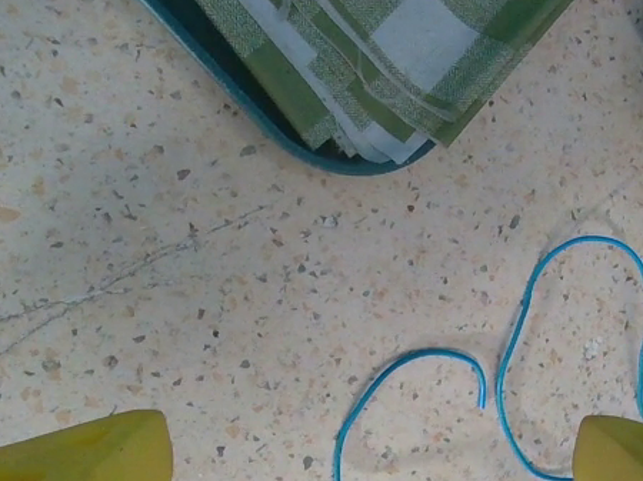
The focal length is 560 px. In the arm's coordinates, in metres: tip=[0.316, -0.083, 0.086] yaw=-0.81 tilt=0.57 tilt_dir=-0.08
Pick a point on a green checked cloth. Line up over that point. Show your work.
Green checked cloth: at (380, 16)
Going straight down, the gripper lands at: (259, 334)
Error right in the picture ≈ 0.034 m
Error up in the picture ≈ 0.091 m
Picture right, in the arm's axes = (cos(yaw), sin(yaw)) = (cos(-0.81), sin(-0.81)) = (0.689, -0.724)
Picture up, in the arm's axes = (-sin(yaw), cos(yaw)) = (0.724, 0.689)
Move = error right * picture right + error up * picture up = 0.034 * (0.689, -0.724) + 0.091 * (0.724, 0.689) = (0.089, 0.038) m
Target = tip + move = (0.316, -0.083) + (0.089, 0.038) = (0.405, -0.045) m
Distance to move = sqrt(0.089^2 + 0.038^2) = 0.097 m
Lined up before the move (within 0.02 m)? 0.097 >= 0.02, so no
